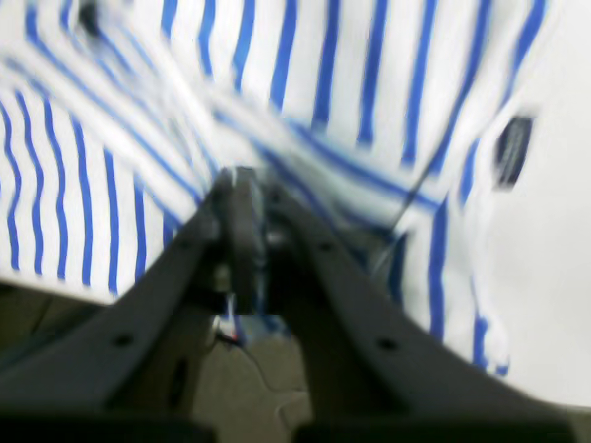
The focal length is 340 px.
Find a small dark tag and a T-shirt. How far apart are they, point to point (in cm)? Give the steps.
Small dark tag: pixel (513, 151), depth ≈ 13.8 cm
T-shirt: pixel (43, 166), depth ≈ 19.0 cm
Gap across the image ≈ 22.6 cm
Depth gap = 19.0 − 13.8 = 5.2 cm
Total distance = √(gap across the image² + depth gap²) = √(22.6² + 5.2²) = 23.2 cm
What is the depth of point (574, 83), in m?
0.137
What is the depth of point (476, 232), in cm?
14.2
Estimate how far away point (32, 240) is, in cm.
20.4
